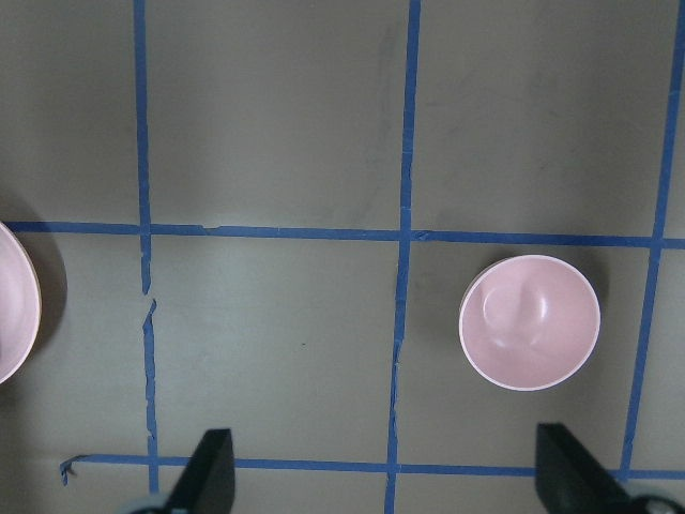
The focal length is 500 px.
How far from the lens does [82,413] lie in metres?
0.49

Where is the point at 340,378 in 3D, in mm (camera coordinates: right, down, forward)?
(-3, 117, 486)

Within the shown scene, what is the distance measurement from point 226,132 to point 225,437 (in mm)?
355

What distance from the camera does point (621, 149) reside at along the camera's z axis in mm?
446

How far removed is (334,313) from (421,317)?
83 mm

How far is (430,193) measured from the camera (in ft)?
1.49

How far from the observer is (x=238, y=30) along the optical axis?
0.43 m

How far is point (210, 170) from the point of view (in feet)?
1.48

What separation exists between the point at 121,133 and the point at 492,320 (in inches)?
15.14

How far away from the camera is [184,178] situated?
17.85 inches

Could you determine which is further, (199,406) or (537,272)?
(199,406)

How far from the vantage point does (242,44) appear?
0.43m

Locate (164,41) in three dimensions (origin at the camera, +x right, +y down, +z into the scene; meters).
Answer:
(-0.157, -0.190, 0.433)

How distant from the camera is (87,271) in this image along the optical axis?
46.9cm

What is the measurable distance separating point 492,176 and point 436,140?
61 millimetres

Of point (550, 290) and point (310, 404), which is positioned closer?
point (550, 290)

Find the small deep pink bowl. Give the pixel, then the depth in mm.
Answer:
(530, 320), 472 mm
